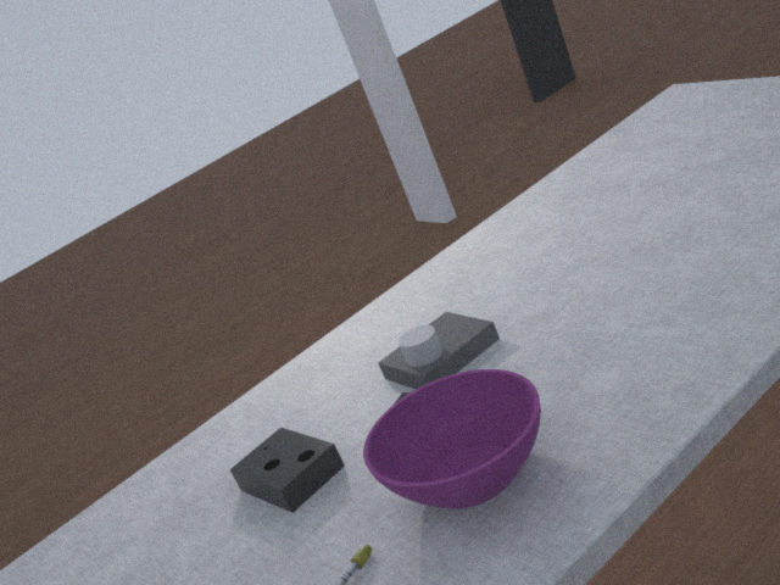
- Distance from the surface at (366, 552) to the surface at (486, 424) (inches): 7.1
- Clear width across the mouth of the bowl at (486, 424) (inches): 6.4
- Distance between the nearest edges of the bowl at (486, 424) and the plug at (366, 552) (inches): 2.0
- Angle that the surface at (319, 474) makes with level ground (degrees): 90
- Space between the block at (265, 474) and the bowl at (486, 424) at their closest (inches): 3.1
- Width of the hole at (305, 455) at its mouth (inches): 0.8
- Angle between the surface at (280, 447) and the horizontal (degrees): 0
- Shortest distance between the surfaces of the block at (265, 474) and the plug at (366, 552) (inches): 5.0
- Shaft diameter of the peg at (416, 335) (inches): 1.7
